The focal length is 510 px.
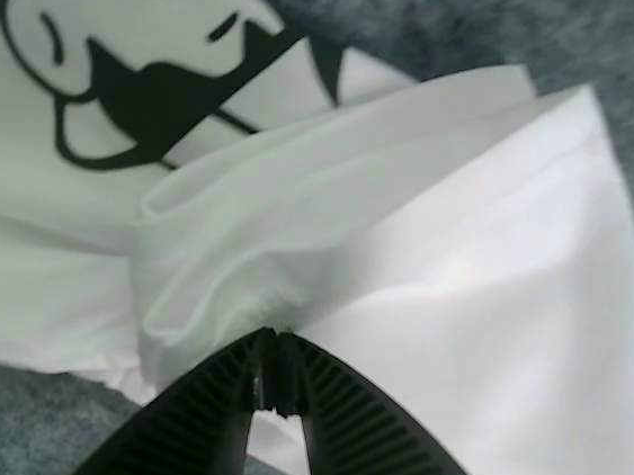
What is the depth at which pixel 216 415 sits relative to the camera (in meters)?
0.10

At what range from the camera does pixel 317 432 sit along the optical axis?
0.09 meters

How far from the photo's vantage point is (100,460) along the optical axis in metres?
0.08

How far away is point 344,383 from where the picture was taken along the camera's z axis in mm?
104

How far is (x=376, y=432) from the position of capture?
9.1 centimetres

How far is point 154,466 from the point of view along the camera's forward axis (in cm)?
8.3

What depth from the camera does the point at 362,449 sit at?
0.286ft

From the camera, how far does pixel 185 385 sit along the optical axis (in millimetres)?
102

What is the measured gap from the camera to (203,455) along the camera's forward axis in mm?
86
